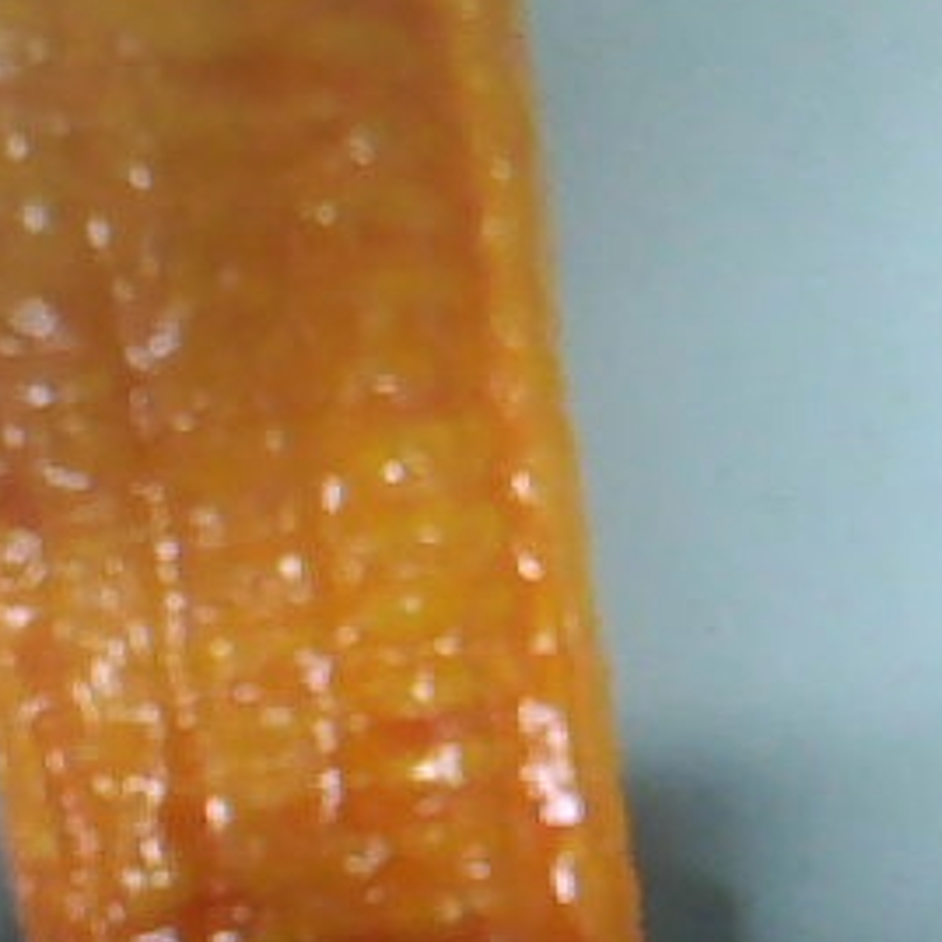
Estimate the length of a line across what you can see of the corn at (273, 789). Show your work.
Actual size ≈ 3.5 cm
Endpoints: (5, 824), (613, 745)
Size in the image = √((613 − 5)² + (824 − 745)²) = 613 px
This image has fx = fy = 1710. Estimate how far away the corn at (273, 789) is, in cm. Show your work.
Distance from the camera = focal length × actual size / size in the image = 1710 × 3.5 / 613 = 9.8 cm
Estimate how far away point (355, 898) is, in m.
0.10
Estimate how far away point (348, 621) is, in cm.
9.5
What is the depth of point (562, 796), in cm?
9.8
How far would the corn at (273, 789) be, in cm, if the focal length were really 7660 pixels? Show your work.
Distance from the camera = focal length × actual size / size in the image = 7660 × 3.5 / 613 = 43.7 cm
